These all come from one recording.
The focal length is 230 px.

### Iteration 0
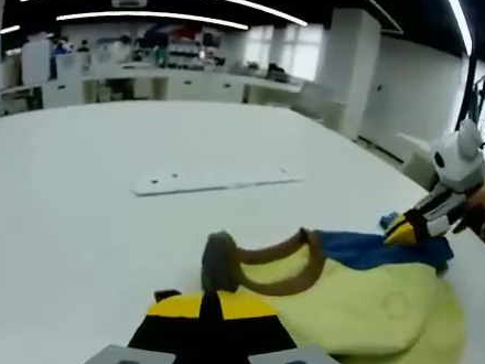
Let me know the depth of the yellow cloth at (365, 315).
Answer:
about 16.8 centimetres
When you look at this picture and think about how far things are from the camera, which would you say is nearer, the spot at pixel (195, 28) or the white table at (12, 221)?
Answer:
the white table at (12, 221)

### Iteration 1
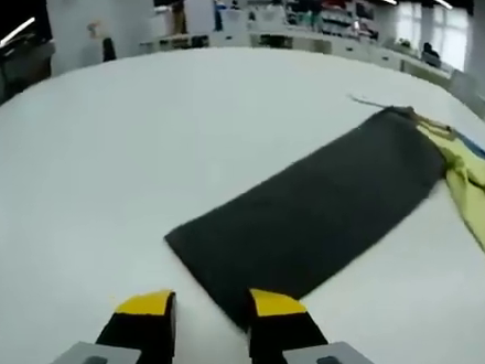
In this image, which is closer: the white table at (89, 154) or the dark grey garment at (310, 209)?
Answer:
the dark grey garment
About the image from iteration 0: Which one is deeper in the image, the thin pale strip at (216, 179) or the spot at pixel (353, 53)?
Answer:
the spot at pixel (353, 53)
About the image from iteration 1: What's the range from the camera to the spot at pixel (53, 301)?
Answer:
about 10.4 centimetres

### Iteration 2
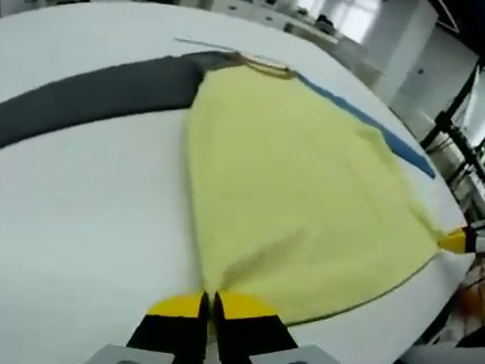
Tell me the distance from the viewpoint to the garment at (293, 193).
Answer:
about 20.2 centimetres

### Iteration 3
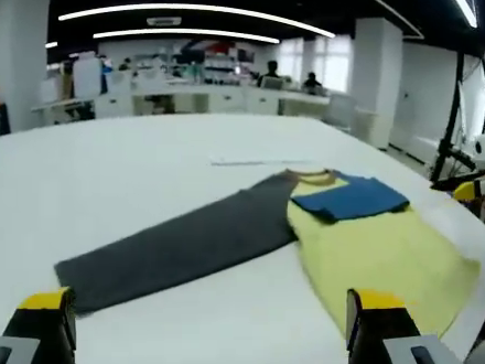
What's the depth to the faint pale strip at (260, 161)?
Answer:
about 56.9 centimetres

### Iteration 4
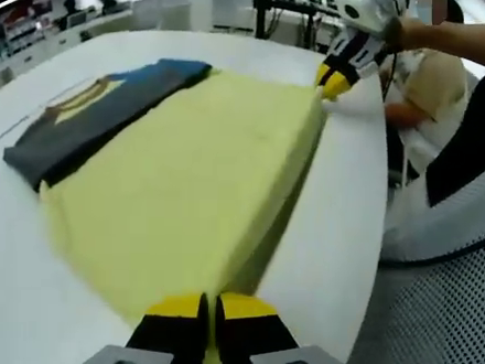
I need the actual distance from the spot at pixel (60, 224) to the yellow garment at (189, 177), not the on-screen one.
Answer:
about 12.5 centimetres

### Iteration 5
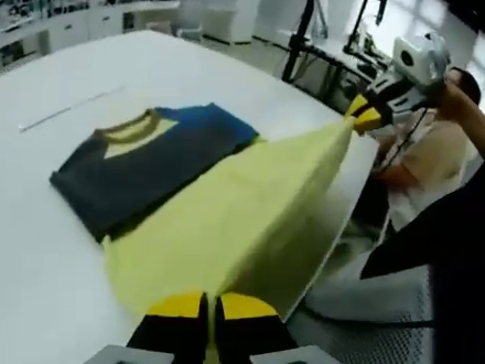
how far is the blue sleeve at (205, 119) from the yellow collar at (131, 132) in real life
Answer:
about 14.7 centimetres
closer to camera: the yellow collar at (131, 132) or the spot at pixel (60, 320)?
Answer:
the spot at pixel (60, 320)
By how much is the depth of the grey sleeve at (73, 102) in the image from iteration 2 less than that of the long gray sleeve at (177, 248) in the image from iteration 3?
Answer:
8.2 centimetres
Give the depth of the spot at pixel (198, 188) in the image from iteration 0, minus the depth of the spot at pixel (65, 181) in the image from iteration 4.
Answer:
12.7 centimetres
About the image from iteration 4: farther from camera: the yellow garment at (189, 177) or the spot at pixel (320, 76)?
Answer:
the spot at pixel (320, 76)
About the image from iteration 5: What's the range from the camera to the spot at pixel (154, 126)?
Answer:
about 40.3 centimetres
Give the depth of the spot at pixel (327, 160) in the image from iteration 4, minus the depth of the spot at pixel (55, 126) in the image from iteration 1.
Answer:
-9.0 centimetres
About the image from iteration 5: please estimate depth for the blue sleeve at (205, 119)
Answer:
about 44.5 centimetres
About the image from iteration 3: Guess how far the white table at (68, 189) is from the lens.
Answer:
about 35.7 centimetres
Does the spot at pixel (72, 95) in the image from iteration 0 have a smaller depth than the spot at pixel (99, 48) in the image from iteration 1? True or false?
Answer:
false
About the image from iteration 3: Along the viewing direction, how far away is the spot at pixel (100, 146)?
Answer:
about 56.8 centimetres
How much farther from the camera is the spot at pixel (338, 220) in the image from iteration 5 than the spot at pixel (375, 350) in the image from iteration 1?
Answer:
27.5 centimetres
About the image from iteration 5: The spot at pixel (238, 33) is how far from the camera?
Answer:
about 387.6 centimetres
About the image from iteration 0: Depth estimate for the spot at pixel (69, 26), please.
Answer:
about 396.4 centimetres
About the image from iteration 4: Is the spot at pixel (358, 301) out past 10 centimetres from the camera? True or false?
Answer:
true
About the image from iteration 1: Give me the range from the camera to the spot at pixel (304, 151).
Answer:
about 24.4 centimetres
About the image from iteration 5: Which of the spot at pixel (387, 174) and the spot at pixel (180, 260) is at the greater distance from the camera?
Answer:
the spot at pixel (387, 174)
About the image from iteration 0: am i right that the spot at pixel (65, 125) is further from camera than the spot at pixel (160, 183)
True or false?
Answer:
true
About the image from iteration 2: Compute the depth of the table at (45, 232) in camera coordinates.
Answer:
about 10.5 centimetres
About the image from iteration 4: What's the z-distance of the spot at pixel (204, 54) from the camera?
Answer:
about 47.4 centimetres
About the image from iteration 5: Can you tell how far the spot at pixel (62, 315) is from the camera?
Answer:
about 16.5 centimetres
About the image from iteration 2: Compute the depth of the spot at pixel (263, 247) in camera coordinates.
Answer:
about 15.2 centimetres
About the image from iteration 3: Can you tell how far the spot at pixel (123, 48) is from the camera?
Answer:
about 545.2 centimetres
